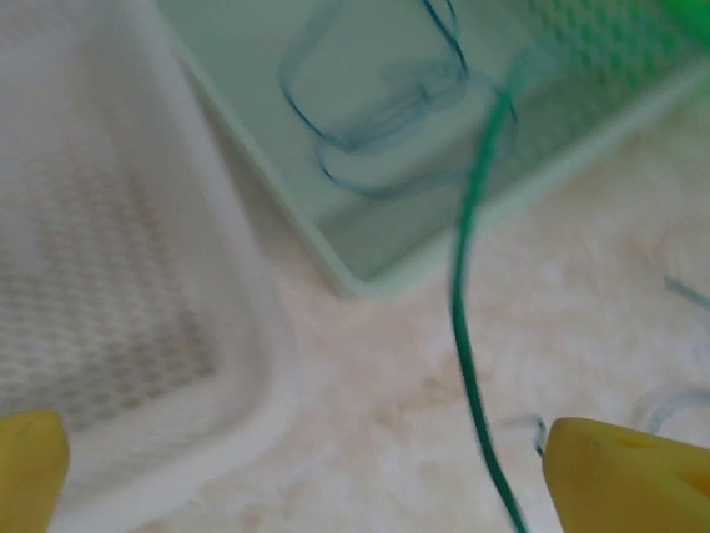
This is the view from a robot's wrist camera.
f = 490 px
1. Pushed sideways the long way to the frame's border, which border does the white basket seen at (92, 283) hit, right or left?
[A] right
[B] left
[A] right
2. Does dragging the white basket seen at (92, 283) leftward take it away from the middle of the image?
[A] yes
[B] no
[A] yes
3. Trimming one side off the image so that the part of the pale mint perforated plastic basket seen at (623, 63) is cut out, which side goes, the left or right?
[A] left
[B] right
[B] right
